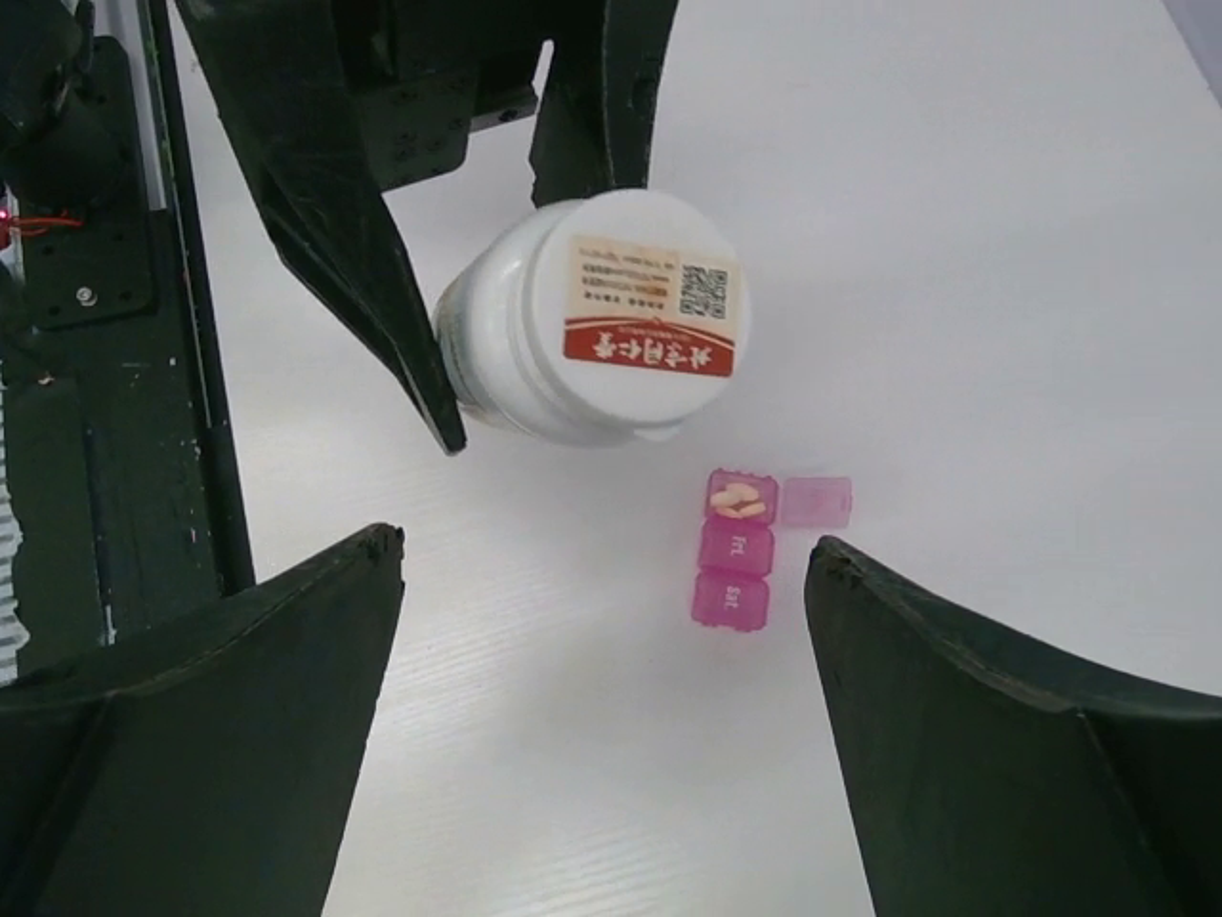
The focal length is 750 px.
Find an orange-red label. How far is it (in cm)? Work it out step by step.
Pixel: (646, 306)
Opposite edges: (570, 297), (737, 317)
Span in the image = √((737 − 570)² + (317 − 297)²) = 168 px
Physical span ≈ 2.9 cm
Distance from the camera = focal length × physical span ÷ span in the image = 750 × 2.9 ÷ 168 = 12.9 cm
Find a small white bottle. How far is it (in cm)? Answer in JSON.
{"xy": [596, 325], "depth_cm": 12.2}
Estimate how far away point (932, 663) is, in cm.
8.9
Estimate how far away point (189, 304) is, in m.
0.446
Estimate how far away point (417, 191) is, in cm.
47.0
